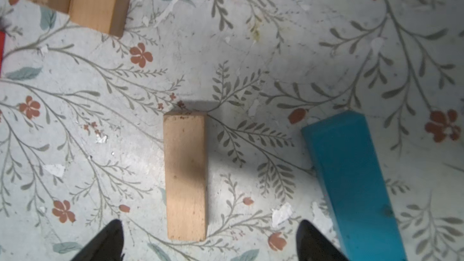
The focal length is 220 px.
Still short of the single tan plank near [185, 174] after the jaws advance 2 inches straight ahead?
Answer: no
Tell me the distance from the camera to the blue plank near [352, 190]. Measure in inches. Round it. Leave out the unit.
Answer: 5
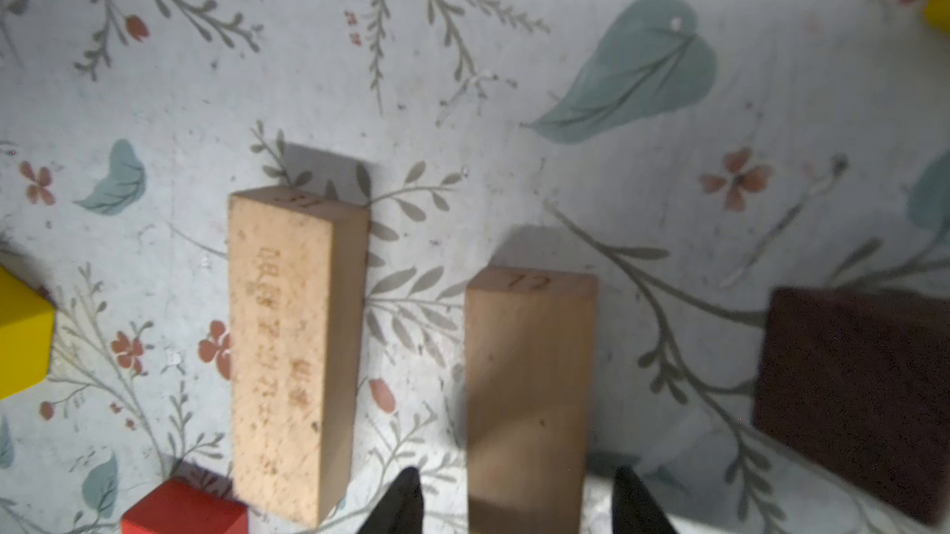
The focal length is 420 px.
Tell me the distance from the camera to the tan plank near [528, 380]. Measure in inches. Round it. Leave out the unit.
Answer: 3
